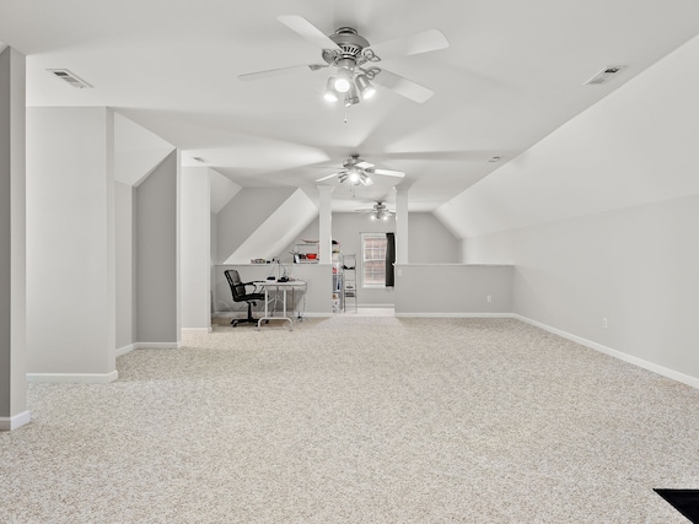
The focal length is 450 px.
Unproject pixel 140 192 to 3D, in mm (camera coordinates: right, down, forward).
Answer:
(-2570, -861, 5518)

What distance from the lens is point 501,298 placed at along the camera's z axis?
8.46 meters

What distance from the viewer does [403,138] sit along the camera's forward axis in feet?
17.4

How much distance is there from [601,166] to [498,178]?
8.57ft

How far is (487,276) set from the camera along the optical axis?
27.9ft

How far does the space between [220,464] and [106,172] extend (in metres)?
2.90

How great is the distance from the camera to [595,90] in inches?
147

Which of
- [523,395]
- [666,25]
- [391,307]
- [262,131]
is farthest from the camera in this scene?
[391,307]

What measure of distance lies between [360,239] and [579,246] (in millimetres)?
7381

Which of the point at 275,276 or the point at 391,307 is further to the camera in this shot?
the point at 391,307

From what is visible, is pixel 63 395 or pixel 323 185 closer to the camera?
pixel 63 395

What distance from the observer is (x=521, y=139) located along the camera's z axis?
17.4 ft

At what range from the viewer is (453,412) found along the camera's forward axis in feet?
10.4

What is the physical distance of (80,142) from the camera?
159 inches

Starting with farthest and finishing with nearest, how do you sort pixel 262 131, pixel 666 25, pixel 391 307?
pixel 391 307 → pixel 262 131 → pixel 666 25

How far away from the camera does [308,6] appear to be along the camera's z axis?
2.56m

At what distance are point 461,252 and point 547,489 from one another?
1083cm

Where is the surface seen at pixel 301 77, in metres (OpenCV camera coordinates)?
(-0.38, -1.48, 3.58)

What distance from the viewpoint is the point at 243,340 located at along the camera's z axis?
614 centimetres

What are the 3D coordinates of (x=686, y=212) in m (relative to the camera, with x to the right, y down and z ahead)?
(2.99, -0.44, 3.95)

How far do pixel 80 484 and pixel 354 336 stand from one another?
441 cm

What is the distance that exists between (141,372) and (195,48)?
306 centimetres

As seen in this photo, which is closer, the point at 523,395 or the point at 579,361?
the point at 523,395
